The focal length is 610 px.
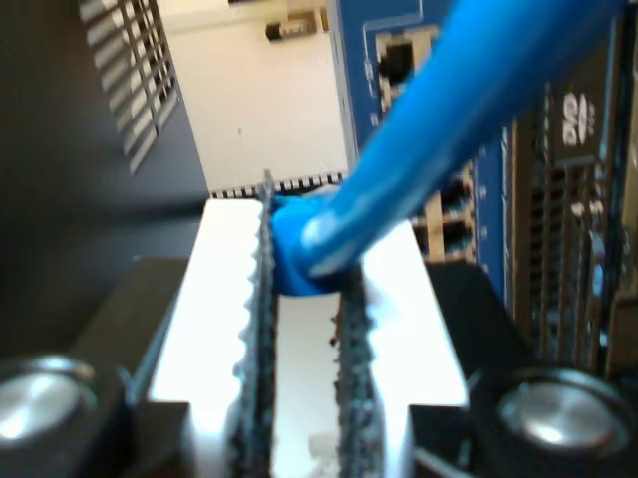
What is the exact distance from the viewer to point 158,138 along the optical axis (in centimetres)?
51.6

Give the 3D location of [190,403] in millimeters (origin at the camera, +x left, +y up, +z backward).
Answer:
(15, -18, -66)

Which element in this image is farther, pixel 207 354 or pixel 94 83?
pixel 94 83

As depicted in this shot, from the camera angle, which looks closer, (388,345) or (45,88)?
(388,345)

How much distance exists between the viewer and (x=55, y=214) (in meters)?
0.32

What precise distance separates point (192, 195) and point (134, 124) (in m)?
0.15

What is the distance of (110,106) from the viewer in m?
0.42

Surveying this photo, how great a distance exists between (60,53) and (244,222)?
0.30m

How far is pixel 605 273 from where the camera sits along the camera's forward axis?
17.5 centimetres

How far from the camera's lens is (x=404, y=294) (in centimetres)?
8.6

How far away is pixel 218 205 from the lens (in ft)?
0.35

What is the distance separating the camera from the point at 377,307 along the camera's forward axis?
0.08 meters

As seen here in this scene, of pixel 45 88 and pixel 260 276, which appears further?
pixel 45 88

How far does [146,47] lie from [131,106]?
85 millimetres

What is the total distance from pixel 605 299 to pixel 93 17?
36.6 centimetres

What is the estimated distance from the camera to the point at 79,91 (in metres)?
0.37

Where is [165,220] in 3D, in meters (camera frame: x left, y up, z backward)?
(0.134, 0.014, -0.511)

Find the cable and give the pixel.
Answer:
[329, 245]
